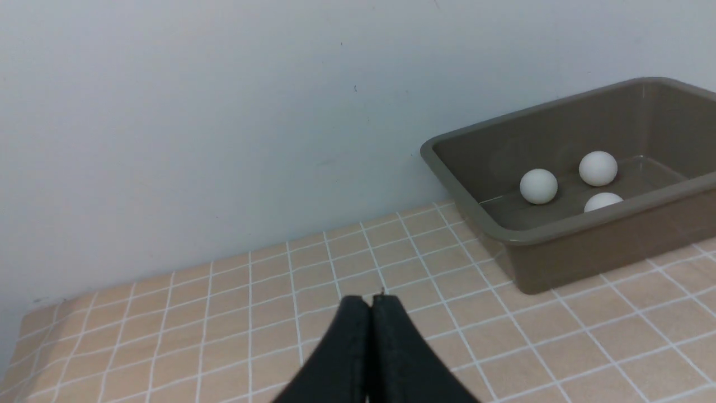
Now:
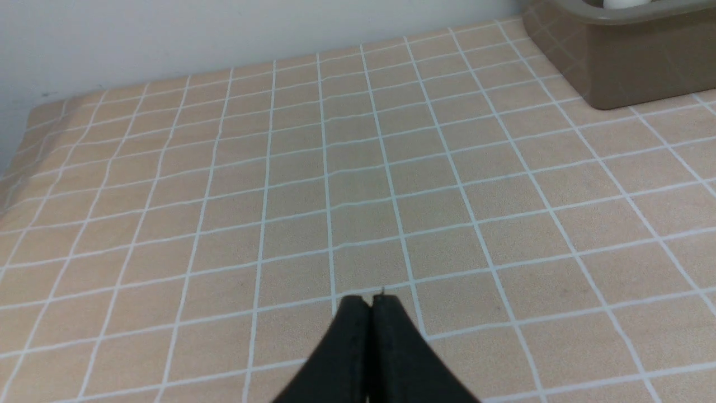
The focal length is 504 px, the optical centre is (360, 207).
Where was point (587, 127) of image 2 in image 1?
[519, 313]
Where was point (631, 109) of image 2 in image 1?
[553, 292]
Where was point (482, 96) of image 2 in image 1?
[431, 283]
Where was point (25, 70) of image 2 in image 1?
[19, 282]
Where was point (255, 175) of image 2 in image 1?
[240, 380]
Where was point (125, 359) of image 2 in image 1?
out of view
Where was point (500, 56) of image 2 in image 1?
[442, 241]
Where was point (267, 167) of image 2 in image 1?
[250, 371]
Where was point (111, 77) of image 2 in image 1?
[99, 280]
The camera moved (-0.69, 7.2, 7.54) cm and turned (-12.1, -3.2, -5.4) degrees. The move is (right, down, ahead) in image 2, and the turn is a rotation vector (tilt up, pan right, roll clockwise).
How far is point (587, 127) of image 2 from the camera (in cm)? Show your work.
Same point in image 1: (519, 313)
Lens distortion: small
With the camera's turn undone = (519, 313) rotated by (12.1, 3.2, 5.4) degrees = (540, 222)
Shift in y = 222 - 127 = 95 px
Pixels from centre = 222 - 207 = 15 px
Depth = (focal length · move down - pixels from centre · move ahead) / shift = (504 · 7.2 - 15 · 7.54) / 95 = (3628.8 - 113.1) / 95 = 3515.7 / 95 = 37.0 cm
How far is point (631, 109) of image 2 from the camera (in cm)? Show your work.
Same point in image 1: (553, 292)
Lens distortion: small
With the camera's turn undone = (553, 292) rotated by (12.1, 3.2, 5.4) degrees = (578, 205)
Shift in y = 205 - 109 = 96 px
Pixels from centre = 205 - 207 = -2 px
Depth = (focal length · move down - pixels from centre · move ahead) / shift = (504 · 7.2 - (-2) · 7.54) / 96 = (3628.8 - (-15.08)) / 96 = 3643.88 / 96 = 38.0 cm
